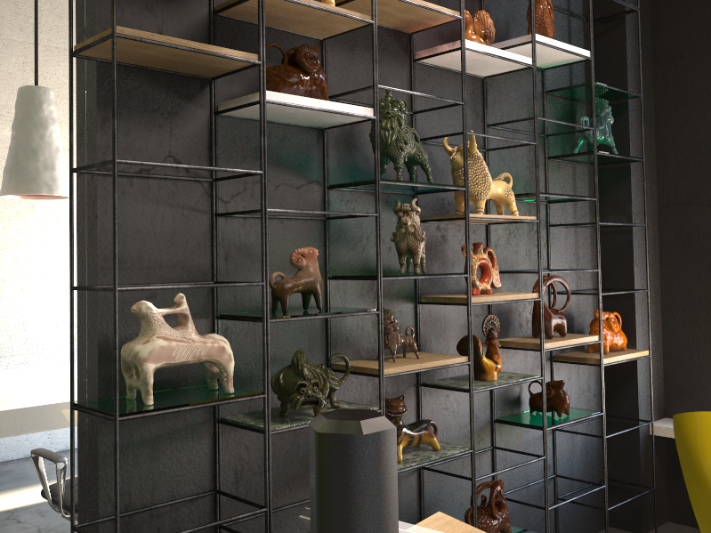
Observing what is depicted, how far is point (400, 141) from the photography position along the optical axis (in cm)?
289

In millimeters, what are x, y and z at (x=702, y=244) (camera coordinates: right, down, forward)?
(1838, -121, 4238)

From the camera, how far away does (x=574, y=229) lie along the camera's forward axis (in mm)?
4142

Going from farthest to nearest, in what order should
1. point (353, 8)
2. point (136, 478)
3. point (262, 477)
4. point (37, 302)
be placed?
point (353, 8)
point (262, 477)
point (136, 478)
point (37, 302)

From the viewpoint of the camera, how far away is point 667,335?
173 inches

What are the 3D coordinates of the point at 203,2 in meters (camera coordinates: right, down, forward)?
(-0.50, -0.87, 2.54)

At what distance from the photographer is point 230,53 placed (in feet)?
7.54

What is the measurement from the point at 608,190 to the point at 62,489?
317 centimetres

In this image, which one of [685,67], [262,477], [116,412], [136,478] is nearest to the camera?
[116,412]

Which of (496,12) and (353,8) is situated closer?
(353,8)

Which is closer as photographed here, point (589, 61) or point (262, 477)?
point (262, 477)

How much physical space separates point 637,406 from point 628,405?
49 millimetres

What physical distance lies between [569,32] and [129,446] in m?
3.10

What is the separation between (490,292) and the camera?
336 cm

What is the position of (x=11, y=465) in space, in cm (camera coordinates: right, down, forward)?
(-95, 55, 218)

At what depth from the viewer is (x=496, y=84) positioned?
3676mm

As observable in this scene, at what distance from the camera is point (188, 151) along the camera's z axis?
2.50m

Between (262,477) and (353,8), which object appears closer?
(262,477)

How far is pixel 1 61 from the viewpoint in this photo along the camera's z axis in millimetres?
2149

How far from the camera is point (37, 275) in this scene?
2225 millimetres

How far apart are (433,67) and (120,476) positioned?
2072mm

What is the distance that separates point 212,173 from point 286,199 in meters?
0.33

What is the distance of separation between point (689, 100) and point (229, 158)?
9.24ft
